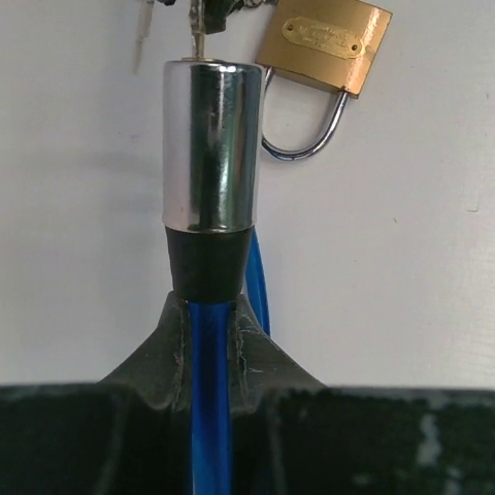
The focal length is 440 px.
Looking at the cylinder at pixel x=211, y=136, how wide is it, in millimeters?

Around 24 millimeters.

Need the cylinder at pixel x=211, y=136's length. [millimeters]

Around 42 millimeters.

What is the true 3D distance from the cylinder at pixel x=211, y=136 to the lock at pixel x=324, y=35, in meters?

Around 0.190 meters.

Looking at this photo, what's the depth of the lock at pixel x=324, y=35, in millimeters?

Around 258 millimeters.

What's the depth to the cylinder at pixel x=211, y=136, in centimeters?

Around 10.8 centimeters.

